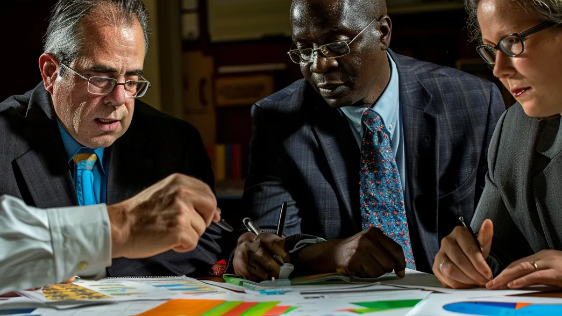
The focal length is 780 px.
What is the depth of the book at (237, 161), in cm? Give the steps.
Endpoints: (237, 143), (236, 179)
Physical span ≈ 21.7 cm
Span in pixels = √((237 − 236)² + (179 − 143)²) = 36 px
Distance = focal length × physical span / span in pixels = 780 × 21.7 / 36 = 470.2 cm
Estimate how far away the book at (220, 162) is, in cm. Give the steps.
Endpoints: (219, 143), (219, 180)
Physical span ≈ 22.4 cm
Span in pixels = 180 − 143 = 37 px
Distance = focal length × physical span / span in pixels = 780 × 22.4 / 37 = 472.2 cm
